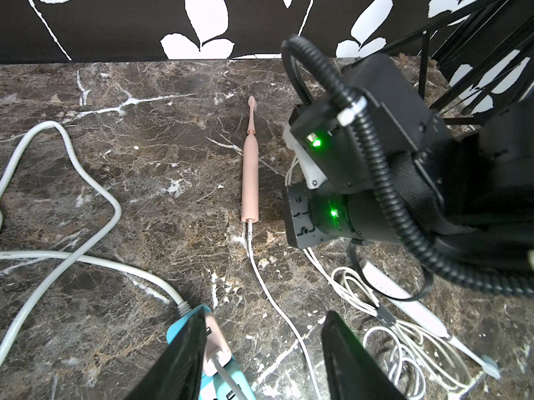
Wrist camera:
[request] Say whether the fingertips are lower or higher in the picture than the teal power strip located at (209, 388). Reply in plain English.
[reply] In the picture, the fingertips appear higher than the teal power strip located at (209, 388).
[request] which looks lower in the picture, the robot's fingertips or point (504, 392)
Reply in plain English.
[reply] In the picture, point (504, 392) appears lower than the robot's fingertips.
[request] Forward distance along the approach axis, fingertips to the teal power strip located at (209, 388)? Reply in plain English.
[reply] 50mm ahead.
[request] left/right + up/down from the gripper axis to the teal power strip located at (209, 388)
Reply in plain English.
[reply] The gripper should go 48mm left and 163mm down.
